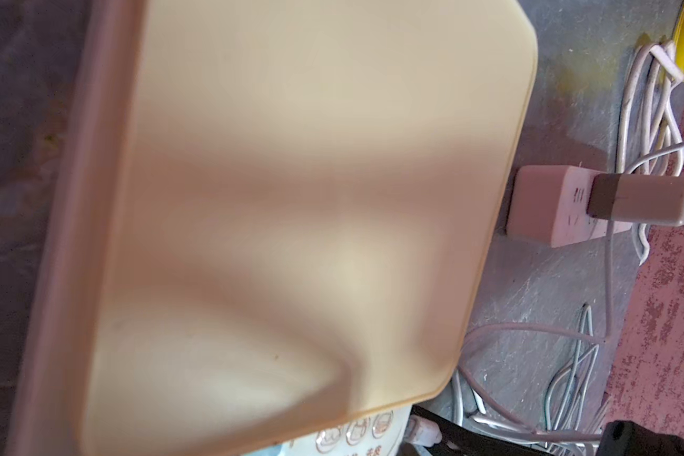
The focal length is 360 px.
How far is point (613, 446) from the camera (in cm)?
14.6
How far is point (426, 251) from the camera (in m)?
0.112
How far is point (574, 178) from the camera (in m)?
0.205
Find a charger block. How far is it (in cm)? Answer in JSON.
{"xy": [549, 218], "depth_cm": 20.3}
